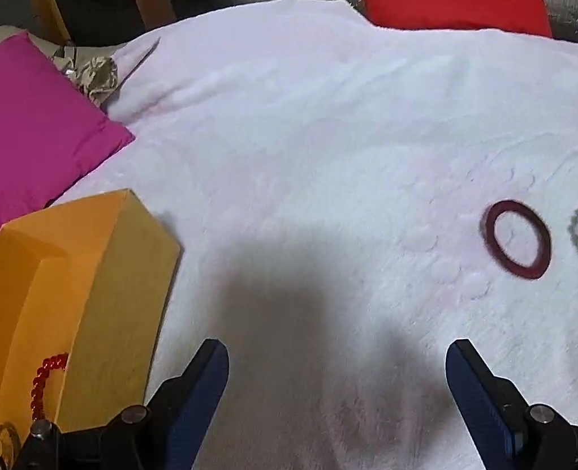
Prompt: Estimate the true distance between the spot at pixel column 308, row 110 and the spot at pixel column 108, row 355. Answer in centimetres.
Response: ~28.9 cm

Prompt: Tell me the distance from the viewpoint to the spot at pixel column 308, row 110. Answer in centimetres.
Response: ~34.3 cm

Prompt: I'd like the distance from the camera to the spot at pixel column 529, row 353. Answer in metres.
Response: ~0.136 m

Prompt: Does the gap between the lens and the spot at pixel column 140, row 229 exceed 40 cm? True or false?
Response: False

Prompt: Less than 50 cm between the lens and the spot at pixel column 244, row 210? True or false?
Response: True

